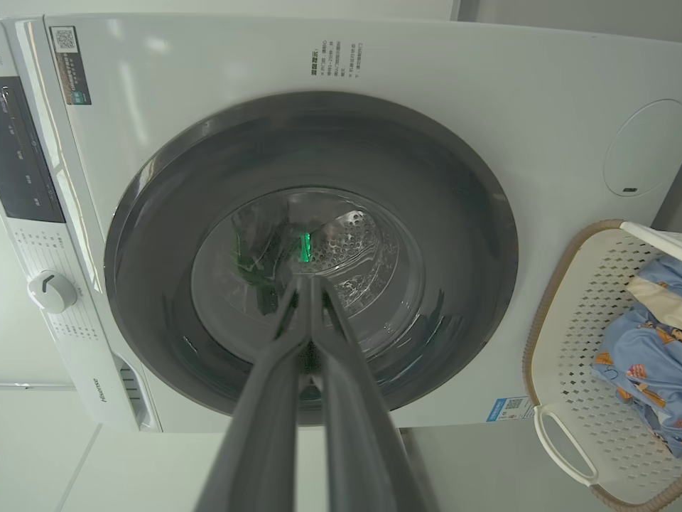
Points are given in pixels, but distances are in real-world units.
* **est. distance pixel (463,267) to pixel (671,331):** 22.7 cm
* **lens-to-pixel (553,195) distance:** 41.3 cm
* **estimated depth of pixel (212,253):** 40.4 cm
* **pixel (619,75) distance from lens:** 35.6 cm
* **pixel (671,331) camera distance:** 40.1 cm
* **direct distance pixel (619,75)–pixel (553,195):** 12.5 cm
